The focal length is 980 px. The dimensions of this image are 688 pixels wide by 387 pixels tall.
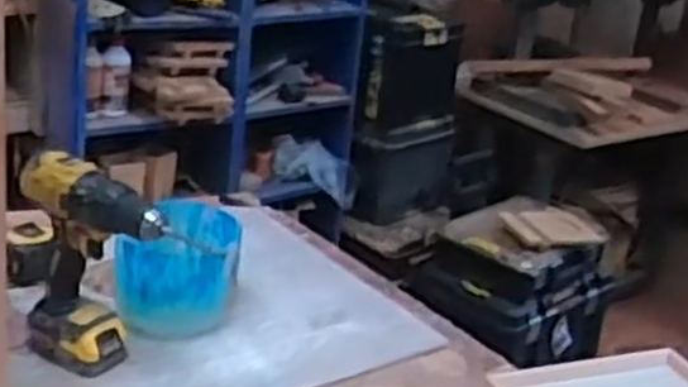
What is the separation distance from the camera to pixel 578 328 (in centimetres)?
280.8

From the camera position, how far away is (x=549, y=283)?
2633 millimetres

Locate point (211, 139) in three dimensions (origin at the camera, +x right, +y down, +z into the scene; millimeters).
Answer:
(-327, -134, 2424)

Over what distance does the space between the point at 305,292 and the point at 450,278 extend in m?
1.484

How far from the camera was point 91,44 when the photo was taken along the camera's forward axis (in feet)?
7.088

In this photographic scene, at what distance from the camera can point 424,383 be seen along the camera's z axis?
1211 millimetres

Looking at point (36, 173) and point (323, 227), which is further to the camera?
point (323, 227)

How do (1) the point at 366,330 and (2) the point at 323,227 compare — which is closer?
(1) the point at 366,330

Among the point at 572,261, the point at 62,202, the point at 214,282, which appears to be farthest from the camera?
the point at 572,261

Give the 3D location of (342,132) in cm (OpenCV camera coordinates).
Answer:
(-0.5, -17.5, 278.4)

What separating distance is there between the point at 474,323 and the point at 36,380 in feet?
5.722

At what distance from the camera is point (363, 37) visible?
8.826 feet

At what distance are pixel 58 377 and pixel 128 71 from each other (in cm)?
130.4

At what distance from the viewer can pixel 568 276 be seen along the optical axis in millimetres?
2663

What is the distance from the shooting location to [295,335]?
4.039 feet

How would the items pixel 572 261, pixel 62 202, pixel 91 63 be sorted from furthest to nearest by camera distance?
1. pixel 572 261
2. pixel 91 63
3. pixel 62 202

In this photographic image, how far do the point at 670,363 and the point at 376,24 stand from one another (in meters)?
1.812

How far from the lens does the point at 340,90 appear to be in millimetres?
2735

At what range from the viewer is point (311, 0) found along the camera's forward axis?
260.6 centimetres

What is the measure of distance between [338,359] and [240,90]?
1342mm

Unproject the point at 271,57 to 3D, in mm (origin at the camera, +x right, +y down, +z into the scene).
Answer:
(-205, -383, 2742)

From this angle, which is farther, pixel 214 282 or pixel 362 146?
pixel 362 146

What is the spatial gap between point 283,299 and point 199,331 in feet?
0.547
